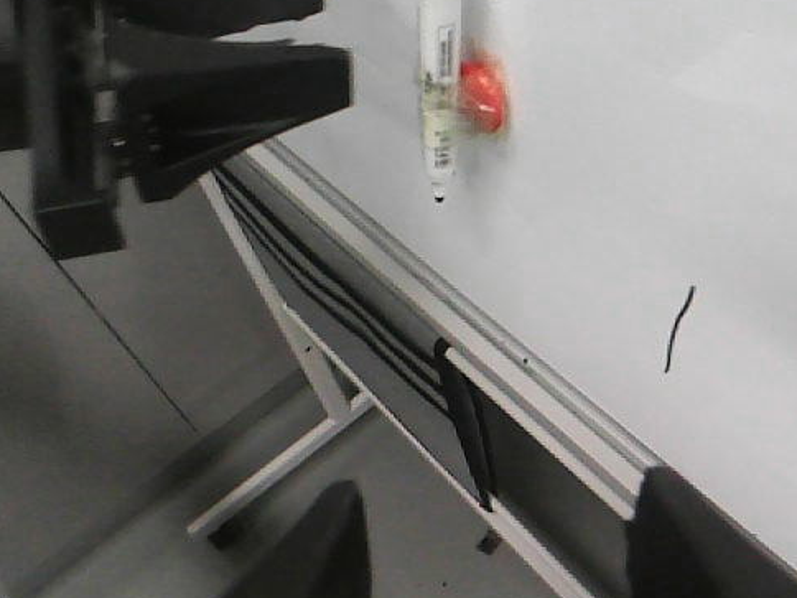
Q1. is the marker at x=437, y=117 more right than the gripper fingers
Format: JSON
A1. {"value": false}

Q2. Please report the up or down distance, in the wrist camera image, between the gripper's pointing line and the marker at x=437, y=117. (in centimetres) Round it. Format: JSON Count up as positive.
A2. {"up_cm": 3}

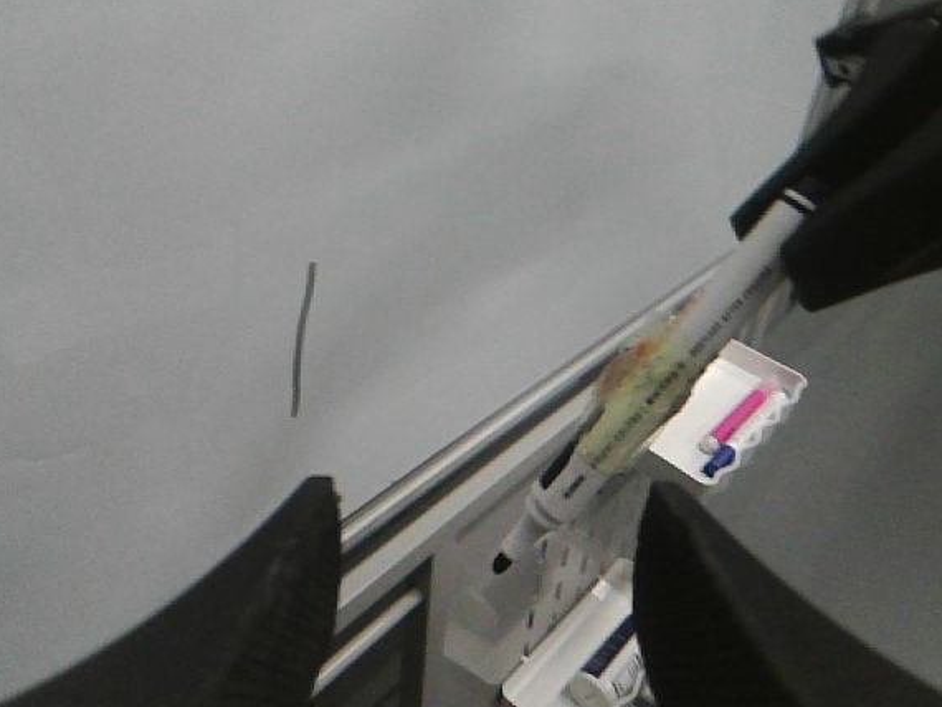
Q3. is the pen at x=653, y=387 more right than the gripper fingers
Format: JSON
A3. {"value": true}

